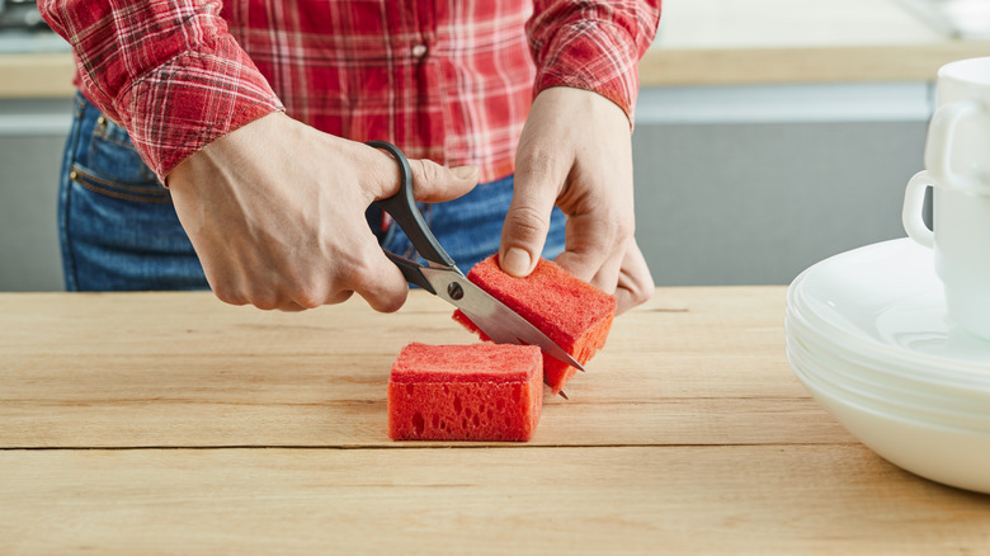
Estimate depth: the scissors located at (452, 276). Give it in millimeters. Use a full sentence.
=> The distance from the camera to the scissors located at (452, 276) is 690 millimeters.
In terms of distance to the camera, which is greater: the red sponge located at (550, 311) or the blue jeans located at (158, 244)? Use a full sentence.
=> Comparing how far the red sponge located at (550, 311) and the blue jeans located at (158, 244) are from the camera, the farther is the blue jeans.
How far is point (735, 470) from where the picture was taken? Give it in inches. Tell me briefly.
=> Point (735, 470) appears at a camera distance of 24.0 inches.
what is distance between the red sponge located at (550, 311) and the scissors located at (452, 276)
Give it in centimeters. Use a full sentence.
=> The straight-line distance between the red sponge located at (550, 311) and the scissors located at (452, 276) is 4.8 centimeters.
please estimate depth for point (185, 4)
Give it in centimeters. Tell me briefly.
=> From the lens, point (185, 4) is about 69.0 centimeters away.
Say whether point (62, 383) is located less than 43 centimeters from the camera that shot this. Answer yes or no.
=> No
